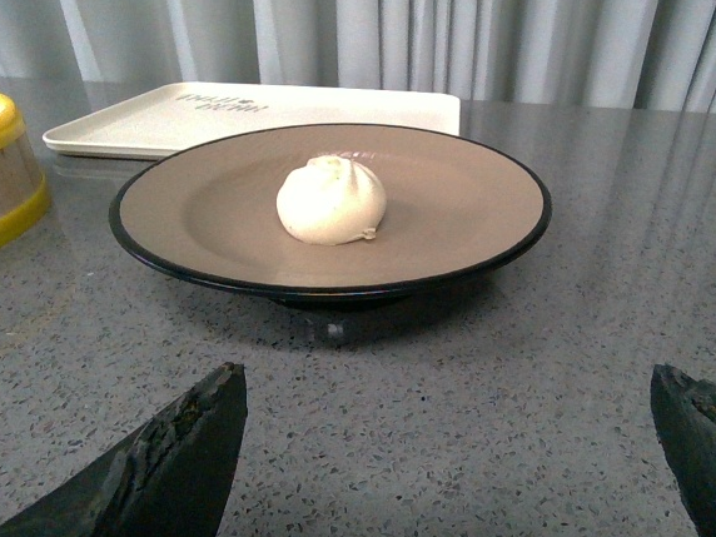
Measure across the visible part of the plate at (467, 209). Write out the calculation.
True size: about 20.3 cm
Edge pixels: (110, 213), (550, 213)
Apparent size = 550 - 110 = 440 px
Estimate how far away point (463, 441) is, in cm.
18.2
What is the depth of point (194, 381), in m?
0.20
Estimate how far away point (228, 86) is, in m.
0.68
